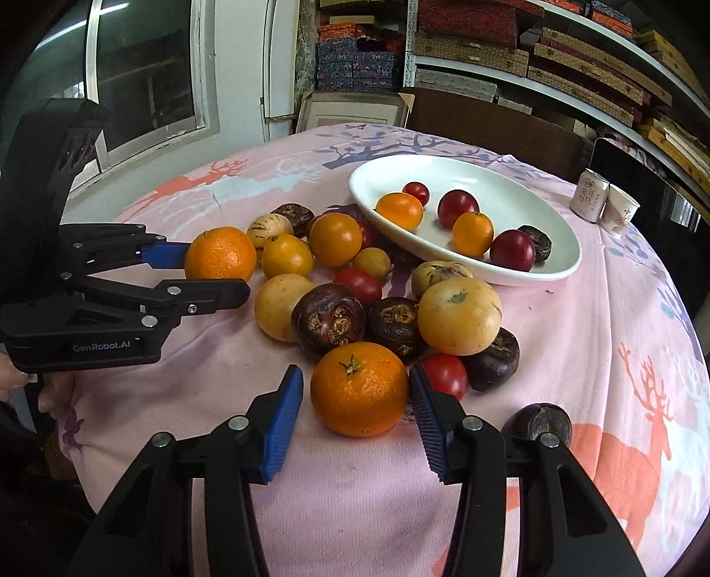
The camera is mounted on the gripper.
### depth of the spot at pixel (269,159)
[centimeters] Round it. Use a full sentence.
The estimated depth of the spot at pixel (269,159) from the camera is 40 cm.

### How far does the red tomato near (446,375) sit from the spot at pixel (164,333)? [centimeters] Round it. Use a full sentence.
distance from the spot at pixel (164,333) to the red tomato near (446,375) is roughly 13 cm

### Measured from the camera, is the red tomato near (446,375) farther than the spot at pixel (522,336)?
No.

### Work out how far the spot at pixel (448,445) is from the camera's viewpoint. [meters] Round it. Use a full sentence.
From the viewpoint of this photo, the spot at pixel (448,445) is 0.07 m away.

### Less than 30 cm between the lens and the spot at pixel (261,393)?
Yes.

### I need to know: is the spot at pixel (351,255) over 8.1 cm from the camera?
Yes.

